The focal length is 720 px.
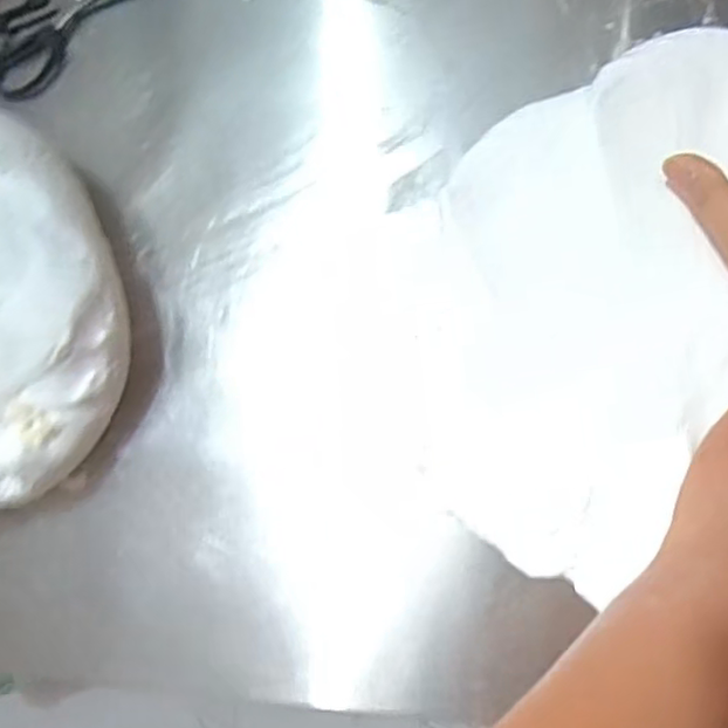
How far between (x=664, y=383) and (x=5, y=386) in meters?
0.341

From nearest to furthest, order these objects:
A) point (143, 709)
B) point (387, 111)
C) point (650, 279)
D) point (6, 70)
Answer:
point (650, 279) < point (387, 111) < point (6, 70) < point (143, 709)

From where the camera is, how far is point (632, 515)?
1.163 ft

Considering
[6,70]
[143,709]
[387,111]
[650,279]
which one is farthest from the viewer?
[143,709]

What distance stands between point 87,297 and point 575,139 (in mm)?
267

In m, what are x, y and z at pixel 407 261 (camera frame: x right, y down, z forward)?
(0.025, -0.057, 0.408)

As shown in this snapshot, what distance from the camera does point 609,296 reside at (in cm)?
36.7

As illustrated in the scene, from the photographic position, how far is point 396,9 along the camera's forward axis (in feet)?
1.414

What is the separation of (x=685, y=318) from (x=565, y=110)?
0.124 m

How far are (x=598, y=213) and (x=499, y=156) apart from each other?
2.45 inches

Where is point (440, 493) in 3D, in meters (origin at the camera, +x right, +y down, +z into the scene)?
(0.042, 0.071, 0.390)

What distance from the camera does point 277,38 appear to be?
446 mm

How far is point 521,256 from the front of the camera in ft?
1.248

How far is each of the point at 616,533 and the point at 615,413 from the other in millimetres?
61

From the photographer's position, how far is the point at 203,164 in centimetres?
45.0

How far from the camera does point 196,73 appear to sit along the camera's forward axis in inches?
17.91

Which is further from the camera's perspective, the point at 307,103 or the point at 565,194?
the point at 307,103

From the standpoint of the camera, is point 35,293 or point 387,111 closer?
point 35,293

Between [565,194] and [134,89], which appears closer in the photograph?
[565,194]

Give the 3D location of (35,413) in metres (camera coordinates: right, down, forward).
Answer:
(-0.176, 0.027, 0.391)

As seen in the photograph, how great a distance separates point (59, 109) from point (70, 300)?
0.156 metres

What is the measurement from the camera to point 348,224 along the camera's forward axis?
1.395 ft

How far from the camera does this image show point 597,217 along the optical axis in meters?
0.369
